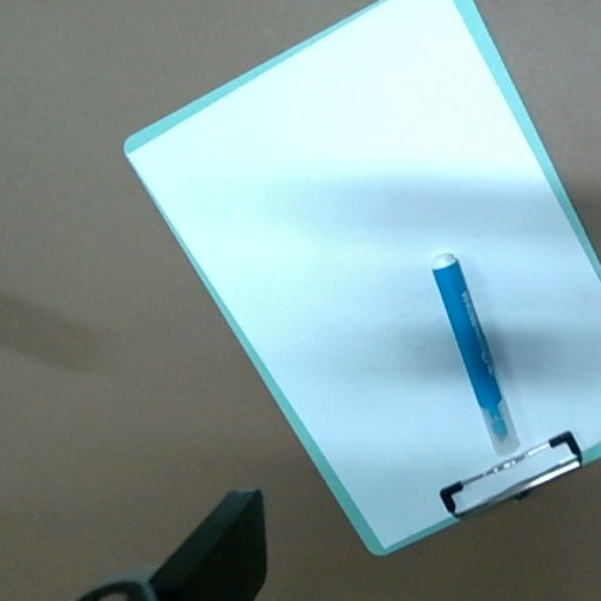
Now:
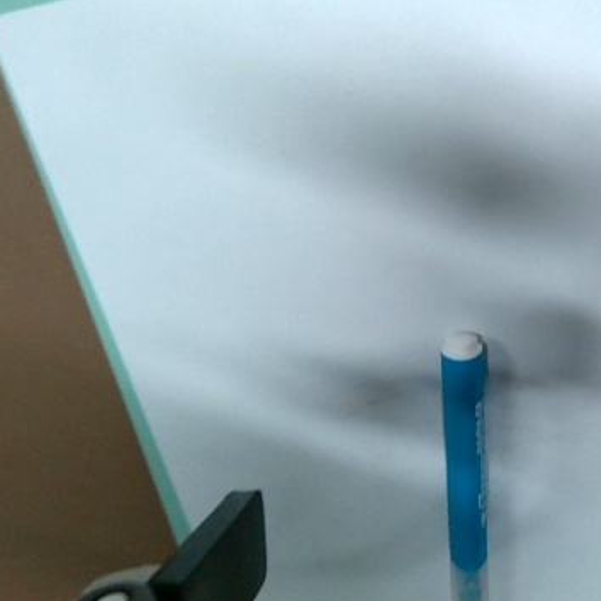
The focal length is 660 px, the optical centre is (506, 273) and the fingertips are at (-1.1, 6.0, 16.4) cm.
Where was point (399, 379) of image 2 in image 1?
[415, 296]
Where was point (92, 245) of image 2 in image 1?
[220, 282]
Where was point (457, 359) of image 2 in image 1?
[441, 268]
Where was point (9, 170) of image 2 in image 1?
[160, 243]
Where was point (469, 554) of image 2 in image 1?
[488, 394]
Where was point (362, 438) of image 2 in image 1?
[403, 341]
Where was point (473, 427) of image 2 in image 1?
[464, 308]
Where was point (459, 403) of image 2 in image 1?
[451, 296]
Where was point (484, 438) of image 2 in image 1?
[476, 317]
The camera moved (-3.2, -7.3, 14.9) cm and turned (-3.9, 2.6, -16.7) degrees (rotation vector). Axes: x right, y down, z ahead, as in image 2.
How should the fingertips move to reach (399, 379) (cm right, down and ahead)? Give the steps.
Same point in image 1: (415, 296)
Lens distortion: small
With the camera's turn undone = (415, 296) rotated by (3.9, -2.6, 16.7) degrees = (388, 220)
Parallax in y = 220 − 379 = -159 px
Pixels from centre = 220 − 273 = -53 px
Depth = (focal length × move down − pixels from centre × move ahead) / parallax = (660 × (-7.3) − (-53) × 14.9) / (-159) = (-4818 − (-789.7)) / (-159) = -4028.3 / (-159) = 25.3 cm
Right of the camera = (x − centre x) × depth / focal length = (399 − 506) × 25.3 / 660 = -4.1 cm
Down from the camera = (y − centre y) × depth / focal length = (379 − 273) × 25.3 / 660 = 4.1 cm
Offset = (right, down, depth) − fingertips = (-4.1, 4.1, 25.3) − (-1.1, 6.0, 16.4) = (-3.0, -1.9, 8.9) cm
Would closing now pinch that exact spot? no
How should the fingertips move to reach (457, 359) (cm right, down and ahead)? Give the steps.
Same point in image 1: (441, 268)
Lens distortion: small
With the camera's turn undone = (441, 268) rotated by (3.9, -2.6, 16.7) degrees = (421, 200)
Parallax in y = 200 − 359 = -159 px
Pixels from centre = 200 − 273 = -73 px
Depth = (focal length × move down − pixels from centre × move ahead) / parallax = (660 × (-7.3) − (-73) × 14.9) / (-159) = (-4818 − (-1087.7)) / (-159) = -3730.3 / (-159) = 23.5 cm
Right of the camera = (x − centre x) × depth / focal length = (457 − 506) × 23.5 / 660 = -1.7 cm
Down from the camera = (y − centre y) × depth / focal length = (359 − 273) × 23.5 / 660 = 3.1 cm
Offset = (right, down, depth) − fingertips = (-1.7, 3.1, 23.5) − (-1.1, 6.0, 16.4) = (-0.6, -2.9, 7.1) cm
Would closing now pinch that exact spot? no
